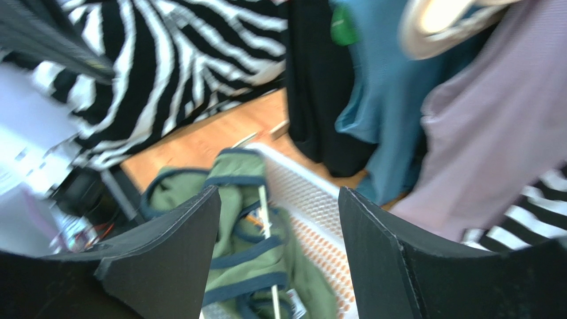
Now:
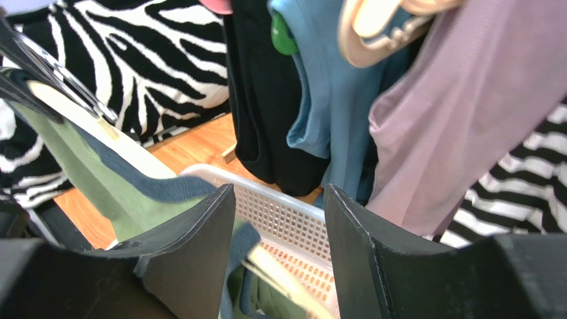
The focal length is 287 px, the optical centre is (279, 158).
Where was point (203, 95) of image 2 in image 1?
[255, 72]
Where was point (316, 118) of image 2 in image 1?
[371, 104]
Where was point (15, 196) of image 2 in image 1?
[92, 158]
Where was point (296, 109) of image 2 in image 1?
[348, 94]
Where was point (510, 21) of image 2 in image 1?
out of view
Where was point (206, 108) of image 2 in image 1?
[257, 84]
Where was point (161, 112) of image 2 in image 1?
[214, 88]
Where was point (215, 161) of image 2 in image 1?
[263, 137]
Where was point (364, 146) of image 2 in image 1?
[416, 134]
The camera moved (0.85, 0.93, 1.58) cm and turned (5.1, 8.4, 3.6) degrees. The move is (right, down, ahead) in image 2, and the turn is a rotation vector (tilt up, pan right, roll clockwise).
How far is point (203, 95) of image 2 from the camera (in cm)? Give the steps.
Match in image 1: (255, 72)
Lens distortion: small
Without the rotation = (255, 72) rotated by (-5.1, -8.4, -3.6) degrees = (208, 100)
Shift in x = 208 - 203 = 5 px, too small to triangulate
Depth ≈ 69.1 cm
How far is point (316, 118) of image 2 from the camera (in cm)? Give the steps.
Match in image 1: (371, 104)
Lens distortion: small
Without the rotation = (371, 104) rotated by (-5.1, -8.4, -3.6) degrees = (323, 127)
Shift in y = 127 - 118 = 9 px, too small to triangulate
Depth ≈ 31.7 cm
